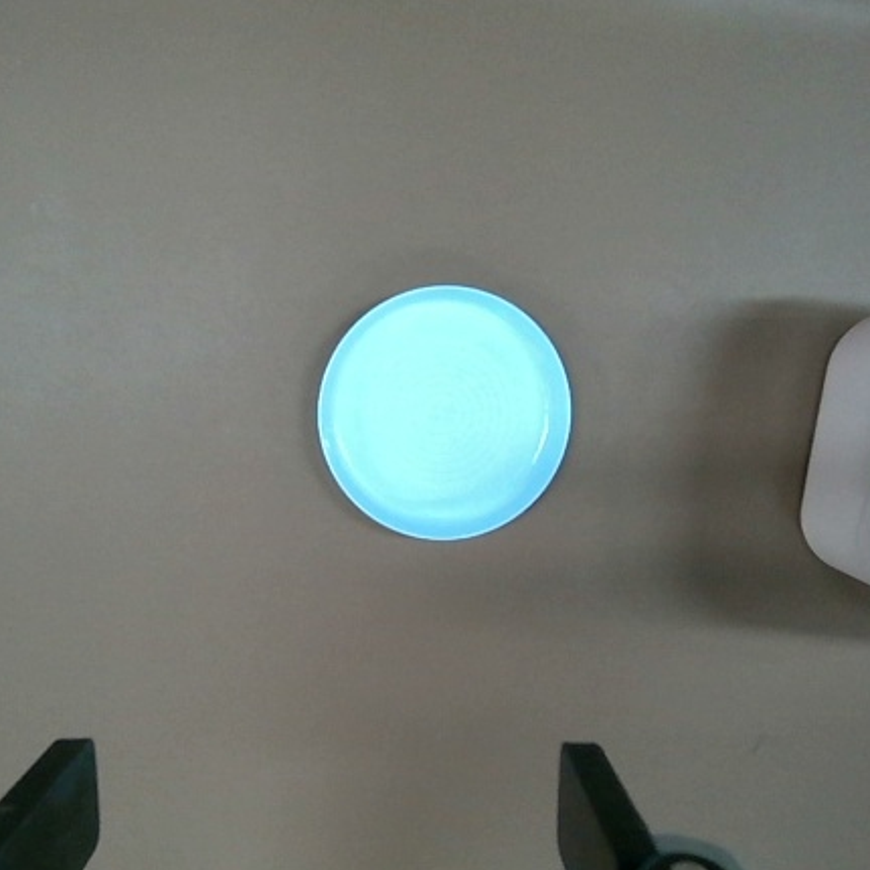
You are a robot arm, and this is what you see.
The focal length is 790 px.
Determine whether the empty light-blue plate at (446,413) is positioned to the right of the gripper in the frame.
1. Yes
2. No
1

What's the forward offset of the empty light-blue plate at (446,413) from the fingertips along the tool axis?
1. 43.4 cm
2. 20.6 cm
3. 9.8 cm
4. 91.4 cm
1

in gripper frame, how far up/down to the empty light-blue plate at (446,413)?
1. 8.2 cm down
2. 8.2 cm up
2

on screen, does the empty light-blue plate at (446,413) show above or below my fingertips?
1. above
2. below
1

